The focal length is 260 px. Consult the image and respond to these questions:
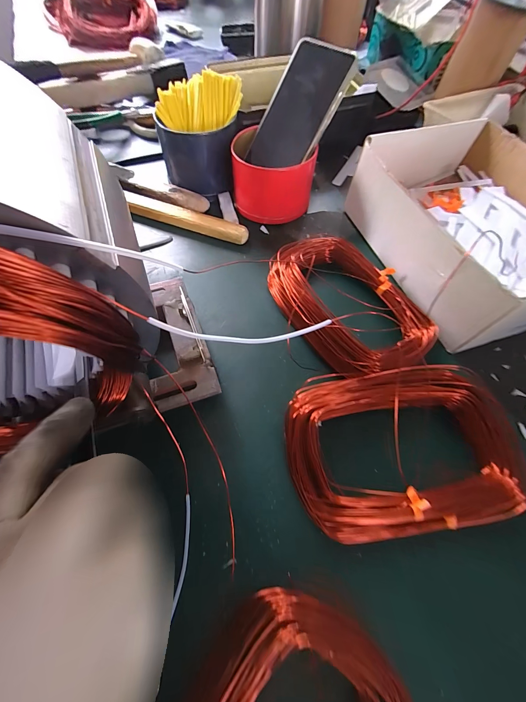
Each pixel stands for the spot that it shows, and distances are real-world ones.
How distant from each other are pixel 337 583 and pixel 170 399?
178 mm

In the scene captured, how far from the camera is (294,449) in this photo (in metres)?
0.206

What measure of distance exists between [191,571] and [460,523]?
197 millimetres

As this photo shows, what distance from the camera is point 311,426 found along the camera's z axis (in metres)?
0.213

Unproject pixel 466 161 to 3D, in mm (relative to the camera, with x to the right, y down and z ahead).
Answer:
(264, -242, 372)

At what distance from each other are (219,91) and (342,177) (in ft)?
0.661

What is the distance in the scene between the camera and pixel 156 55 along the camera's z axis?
481 millimetres

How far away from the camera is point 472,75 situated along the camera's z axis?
482 mm

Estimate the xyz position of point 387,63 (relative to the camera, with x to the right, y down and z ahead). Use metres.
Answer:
(0.218, -0.501, 0.514)

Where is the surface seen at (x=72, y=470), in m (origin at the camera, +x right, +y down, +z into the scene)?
(-0.081, 0.052, 0.105)

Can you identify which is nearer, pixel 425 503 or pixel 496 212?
pixel 425 503

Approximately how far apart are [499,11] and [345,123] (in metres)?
0.234

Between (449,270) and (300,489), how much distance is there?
23.4cm

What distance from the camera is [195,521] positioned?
0.624 feet

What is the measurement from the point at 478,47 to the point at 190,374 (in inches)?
25.88

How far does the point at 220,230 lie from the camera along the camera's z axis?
1.099 feet

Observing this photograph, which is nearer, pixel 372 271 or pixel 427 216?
pixel 427 216

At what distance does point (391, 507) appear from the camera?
0.603 feet

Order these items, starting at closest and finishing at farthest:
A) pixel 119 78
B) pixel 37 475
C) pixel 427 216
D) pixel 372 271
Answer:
pixel 37 475 < pixel 427 216 < pixel 372 271 < pixel 119 78

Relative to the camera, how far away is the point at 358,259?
1.023ft

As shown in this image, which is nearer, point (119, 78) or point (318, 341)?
point (318, 341)

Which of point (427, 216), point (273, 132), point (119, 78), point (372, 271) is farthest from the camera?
point (119, 78)

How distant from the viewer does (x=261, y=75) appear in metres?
0.460
